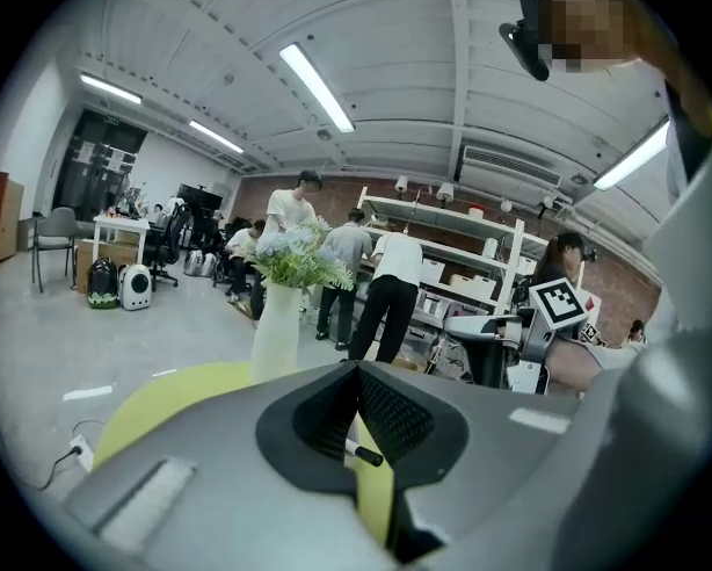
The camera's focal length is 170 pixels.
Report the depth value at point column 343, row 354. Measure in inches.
70.8
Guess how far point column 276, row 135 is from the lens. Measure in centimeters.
229.3
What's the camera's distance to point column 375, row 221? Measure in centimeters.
221.2
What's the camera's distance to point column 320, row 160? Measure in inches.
124.8
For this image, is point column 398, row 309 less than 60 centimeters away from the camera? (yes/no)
no
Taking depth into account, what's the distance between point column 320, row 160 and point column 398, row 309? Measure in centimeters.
355.9
